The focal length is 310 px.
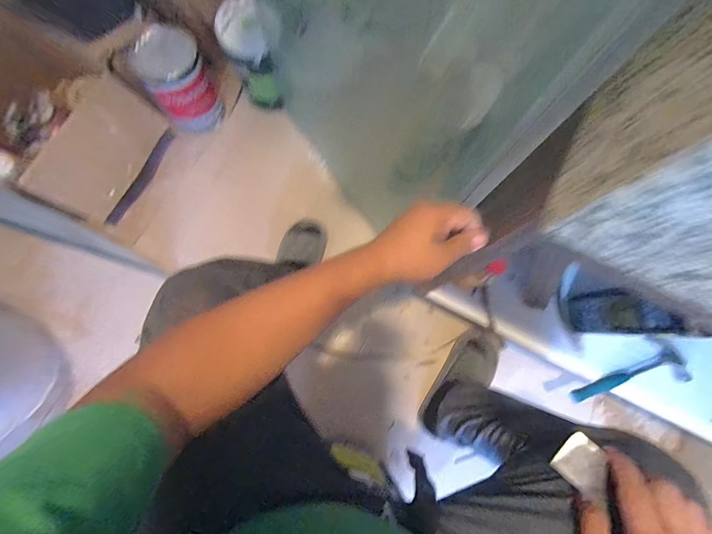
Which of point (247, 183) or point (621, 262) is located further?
point (247, 183)

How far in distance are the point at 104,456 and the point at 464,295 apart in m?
0.65

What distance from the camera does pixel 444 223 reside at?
32.7 cm

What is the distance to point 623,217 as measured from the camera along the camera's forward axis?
168 mm

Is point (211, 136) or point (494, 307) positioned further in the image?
point (211, 136)

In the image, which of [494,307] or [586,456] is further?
[494,307]

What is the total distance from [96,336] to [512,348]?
1247mm

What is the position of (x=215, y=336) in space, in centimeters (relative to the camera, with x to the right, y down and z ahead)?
(-13.0, 6.4, 29.1)

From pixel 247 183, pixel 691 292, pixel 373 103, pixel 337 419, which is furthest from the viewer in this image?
pixel 247 183

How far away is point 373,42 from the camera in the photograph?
0.82 metres

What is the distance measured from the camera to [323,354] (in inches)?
31.75

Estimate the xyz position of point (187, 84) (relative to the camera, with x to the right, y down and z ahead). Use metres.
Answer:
(-0.471, -0.511, 0.879)

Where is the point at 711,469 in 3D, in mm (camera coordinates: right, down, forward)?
(907, 518, 803)

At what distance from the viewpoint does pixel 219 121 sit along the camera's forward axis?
973 mm

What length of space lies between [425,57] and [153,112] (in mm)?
794

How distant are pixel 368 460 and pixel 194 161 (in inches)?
37.05

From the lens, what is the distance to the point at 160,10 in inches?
31.29

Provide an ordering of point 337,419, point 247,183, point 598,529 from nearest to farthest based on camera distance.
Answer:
point 598,529 → point 337,419 → point 247,183

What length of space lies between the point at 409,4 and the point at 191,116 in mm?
675

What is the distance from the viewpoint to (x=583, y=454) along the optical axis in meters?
0.34

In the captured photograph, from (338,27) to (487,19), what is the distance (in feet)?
1.20

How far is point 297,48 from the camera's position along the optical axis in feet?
2.71

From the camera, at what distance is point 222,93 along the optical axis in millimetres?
944
